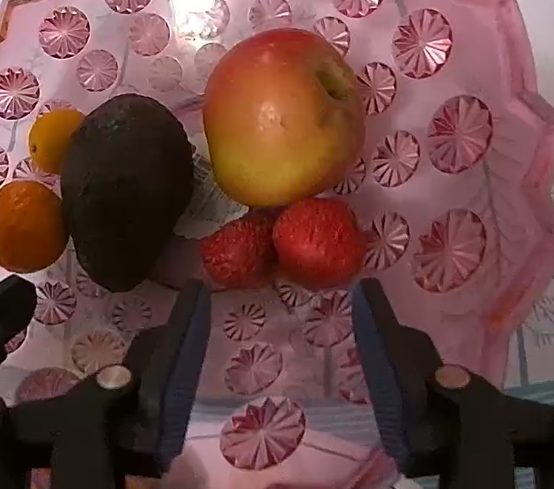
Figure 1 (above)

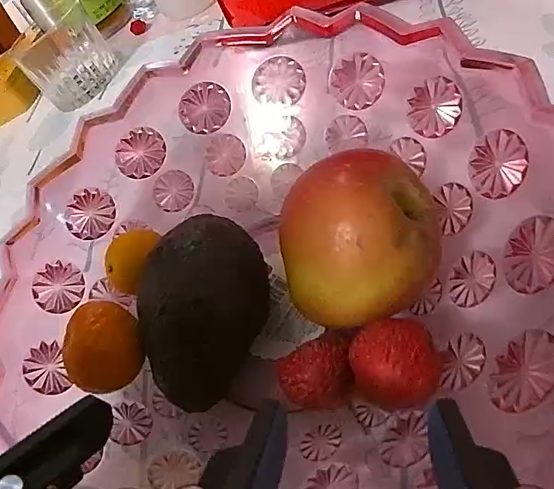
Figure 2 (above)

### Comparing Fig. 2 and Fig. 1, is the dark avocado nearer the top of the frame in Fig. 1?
yes

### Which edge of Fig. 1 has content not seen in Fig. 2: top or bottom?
bottom

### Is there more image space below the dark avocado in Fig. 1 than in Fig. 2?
yes

